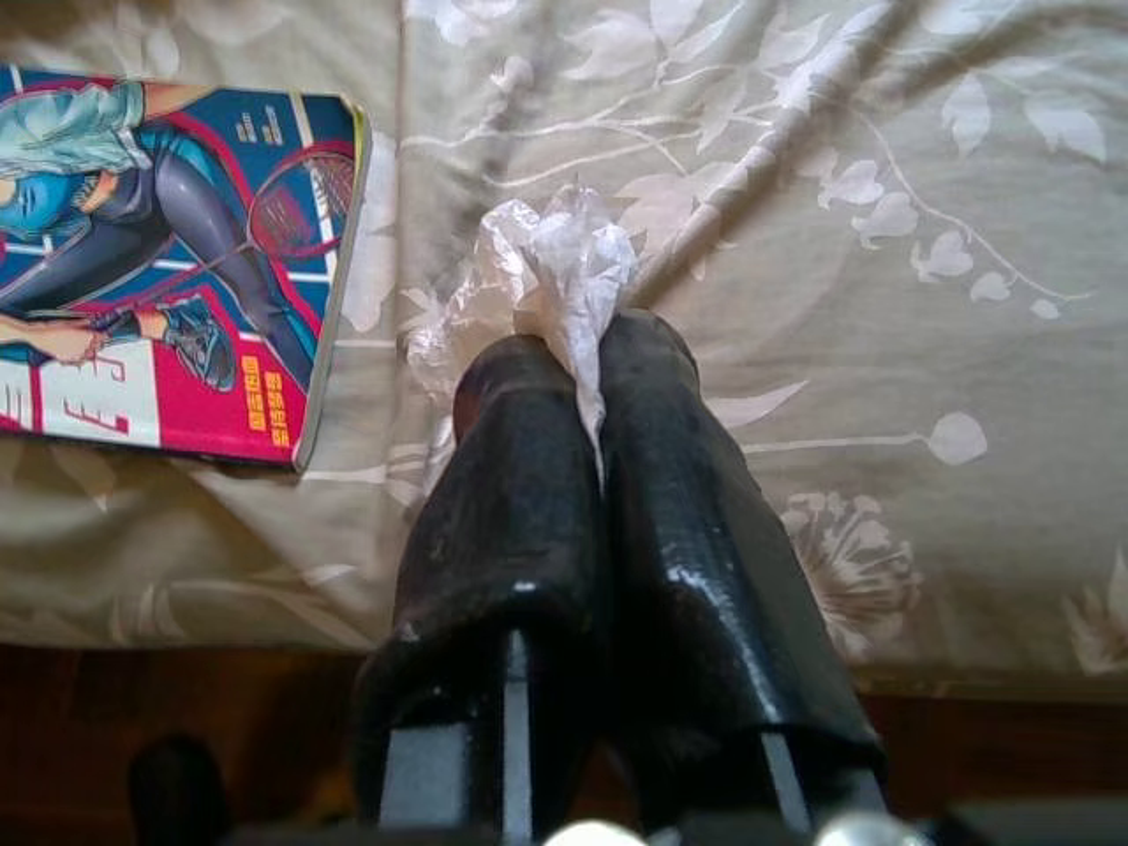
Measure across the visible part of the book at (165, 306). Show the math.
True span: about 13.0 cm
Edges: (152, 448), (187, 88)
Span in pixels = sqrt((187 - 152)^2 + (448 - 88)^2) = 362 px
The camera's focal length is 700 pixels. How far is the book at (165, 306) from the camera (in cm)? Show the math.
Distance = focal length * true span / span in pixels = 700 * 13.0 / 362 = 25.1 cm
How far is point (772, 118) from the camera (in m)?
0.271
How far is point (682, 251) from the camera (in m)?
0.260
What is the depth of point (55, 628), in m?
0.259
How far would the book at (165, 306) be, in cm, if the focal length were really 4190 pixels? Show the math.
Distance = focal length * true span / span in pixels = 4190 * 13.0 / 362 = 150.5 cm
